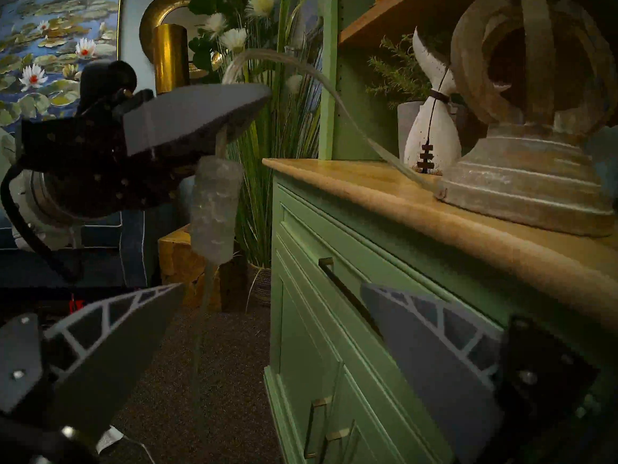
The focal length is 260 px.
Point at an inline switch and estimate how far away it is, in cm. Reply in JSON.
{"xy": [214, 209], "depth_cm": 14.3}
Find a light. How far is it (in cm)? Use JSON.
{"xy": [526, 162], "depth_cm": 12.6}
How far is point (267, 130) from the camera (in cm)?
103.4
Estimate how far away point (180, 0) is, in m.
1.719
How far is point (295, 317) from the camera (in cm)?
55.1
